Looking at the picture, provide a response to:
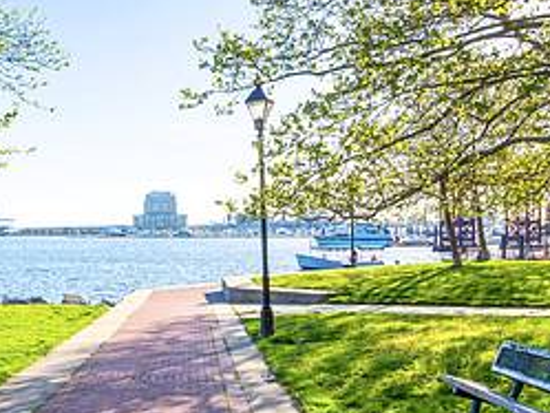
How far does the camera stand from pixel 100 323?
16112 millimetres

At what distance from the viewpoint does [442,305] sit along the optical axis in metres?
19.5

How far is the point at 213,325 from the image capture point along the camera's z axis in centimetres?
1577

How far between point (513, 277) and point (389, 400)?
17.1m

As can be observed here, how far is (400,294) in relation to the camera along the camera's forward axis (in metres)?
21.7

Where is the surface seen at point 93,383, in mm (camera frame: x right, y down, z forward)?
(-2620, 2552, 9443)

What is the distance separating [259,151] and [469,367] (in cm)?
477

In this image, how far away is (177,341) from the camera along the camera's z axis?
44.1 ft

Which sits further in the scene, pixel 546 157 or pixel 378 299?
pixel 378 299

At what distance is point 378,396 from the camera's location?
903 cm

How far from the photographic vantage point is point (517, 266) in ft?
98.0

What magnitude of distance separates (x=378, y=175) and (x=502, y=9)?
12.4 feet

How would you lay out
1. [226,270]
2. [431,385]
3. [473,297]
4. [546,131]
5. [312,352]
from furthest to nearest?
1. [226,270]
2. [473,297]
3. [546,131]
4. [312,352]
5. [431,385]

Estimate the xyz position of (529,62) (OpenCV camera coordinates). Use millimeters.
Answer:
(3790, -2288, 12314)

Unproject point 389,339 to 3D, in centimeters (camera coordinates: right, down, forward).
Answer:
(188, 241, 1334)

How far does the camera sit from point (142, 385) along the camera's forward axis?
30.9 ft

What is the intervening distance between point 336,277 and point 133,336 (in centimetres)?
1565

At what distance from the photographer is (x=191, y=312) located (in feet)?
60.5

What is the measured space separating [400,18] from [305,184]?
9.71 feet

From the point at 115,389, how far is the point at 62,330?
259 inches

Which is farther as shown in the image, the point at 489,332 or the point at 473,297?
the point at 473,297

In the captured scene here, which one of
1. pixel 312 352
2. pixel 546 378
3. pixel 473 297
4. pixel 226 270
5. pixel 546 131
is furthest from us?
pixel 226 270

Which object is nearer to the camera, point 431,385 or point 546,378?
point 546,378
